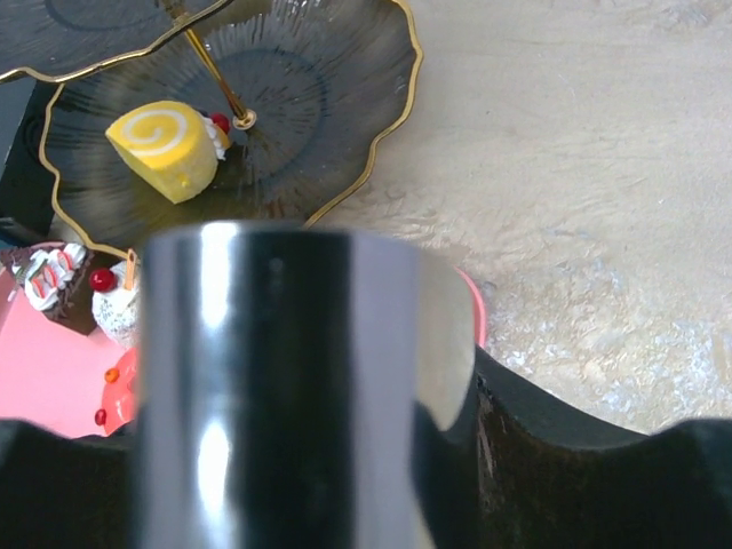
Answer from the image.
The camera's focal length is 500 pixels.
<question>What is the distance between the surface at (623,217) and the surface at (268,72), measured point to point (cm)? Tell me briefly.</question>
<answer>Best guess: 24.8 cm.</answer>
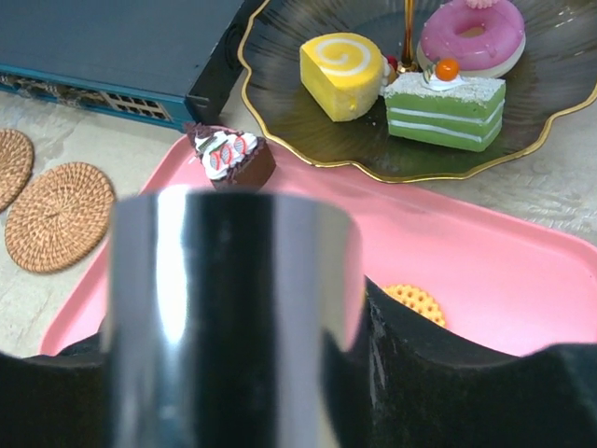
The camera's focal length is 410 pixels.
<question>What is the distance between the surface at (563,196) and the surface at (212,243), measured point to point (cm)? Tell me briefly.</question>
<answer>Best guess: 25.6 cm.</answer>
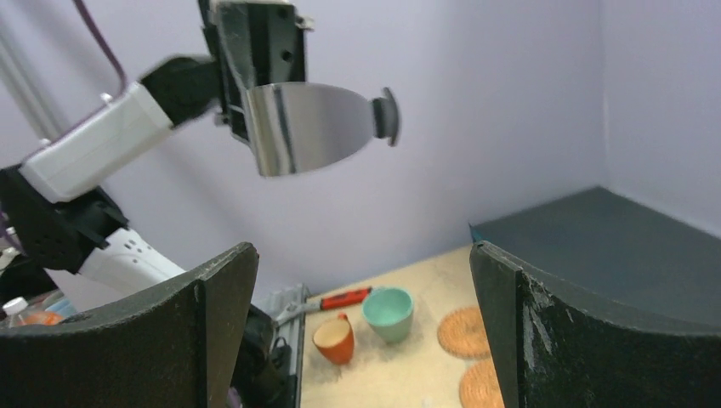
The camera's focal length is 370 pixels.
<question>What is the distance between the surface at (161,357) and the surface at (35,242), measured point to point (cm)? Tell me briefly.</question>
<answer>Best guess: 46.5 cm.</answer>
